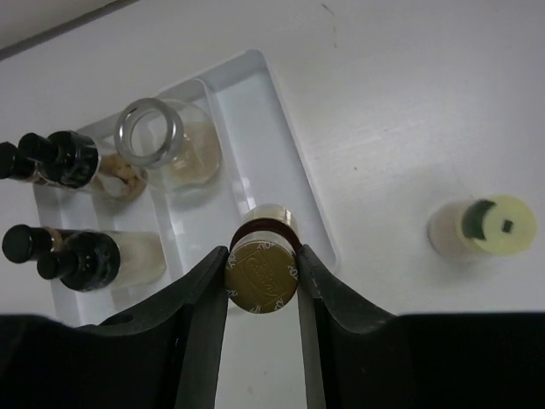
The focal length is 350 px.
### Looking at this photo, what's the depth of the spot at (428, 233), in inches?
14

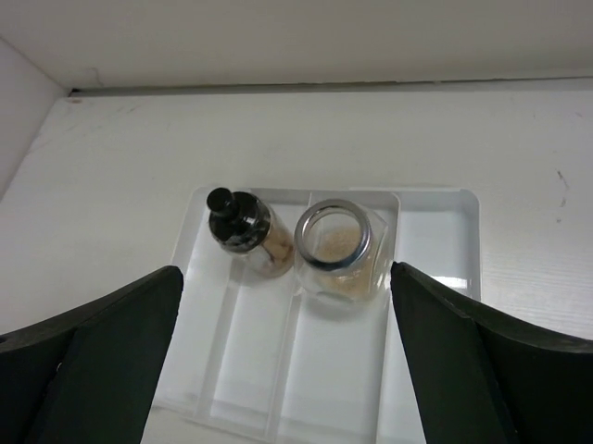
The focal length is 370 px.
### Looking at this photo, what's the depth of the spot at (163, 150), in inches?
22

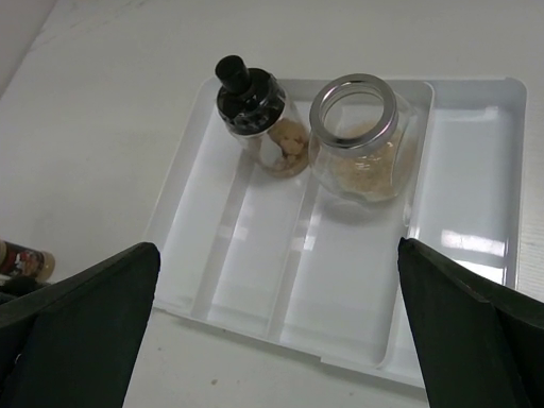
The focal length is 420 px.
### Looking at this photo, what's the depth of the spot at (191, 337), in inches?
17

